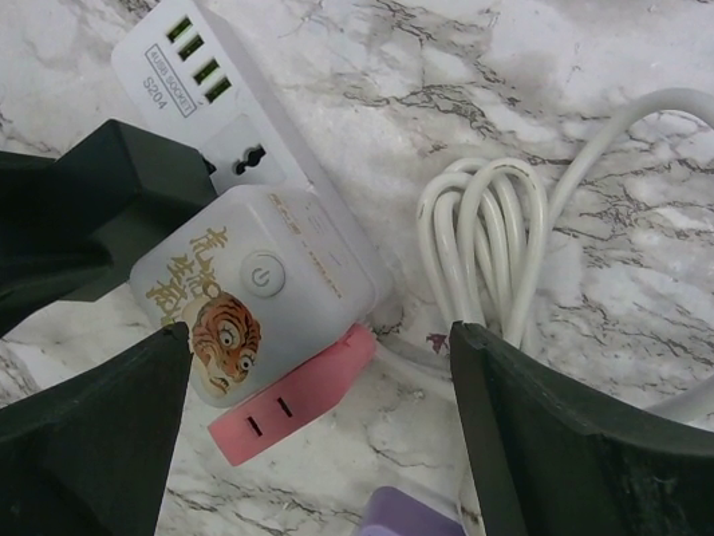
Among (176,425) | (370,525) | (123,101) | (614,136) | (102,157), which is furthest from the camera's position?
(123,101)

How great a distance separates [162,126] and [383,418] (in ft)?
0.547

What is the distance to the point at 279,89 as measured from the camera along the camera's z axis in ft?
0.799

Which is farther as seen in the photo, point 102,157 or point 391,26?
point 391,26

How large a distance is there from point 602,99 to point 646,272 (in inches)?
2.86

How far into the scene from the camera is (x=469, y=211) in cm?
21.0

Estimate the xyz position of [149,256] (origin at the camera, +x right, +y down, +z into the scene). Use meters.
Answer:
(-0.066, -0.004, 0.165)

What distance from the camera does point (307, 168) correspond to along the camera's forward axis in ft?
0.733

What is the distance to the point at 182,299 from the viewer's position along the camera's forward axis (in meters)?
0.164

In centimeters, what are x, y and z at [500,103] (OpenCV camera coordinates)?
(6.0, -6.9, 22.2)

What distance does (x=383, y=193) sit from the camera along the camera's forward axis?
238 millimetres

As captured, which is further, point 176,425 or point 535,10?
point 535,10

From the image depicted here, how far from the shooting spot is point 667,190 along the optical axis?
21.1cm

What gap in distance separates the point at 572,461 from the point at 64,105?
293 millimetres

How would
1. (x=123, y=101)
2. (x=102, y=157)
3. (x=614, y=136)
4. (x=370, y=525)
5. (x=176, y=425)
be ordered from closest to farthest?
(x=176, y=425) → (x=102, y=157) → (x=614, y=136) → (x=370, y=525) → (x=123, y=101)

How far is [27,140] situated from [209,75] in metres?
0.132

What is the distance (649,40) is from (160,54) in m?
0.200

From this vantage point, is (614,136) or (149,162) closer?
(149,162)

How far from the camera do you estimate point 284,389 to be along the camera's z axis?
0.544ft

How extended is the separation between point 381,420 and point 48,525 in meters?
0.186

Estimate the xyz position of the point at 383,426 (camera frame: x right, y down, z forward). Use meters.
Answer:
(0.013, 0.076, 0.250)

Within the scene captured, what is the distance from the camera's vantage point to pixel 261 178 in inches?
8.59

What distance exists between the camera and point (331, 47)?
0.774 ft
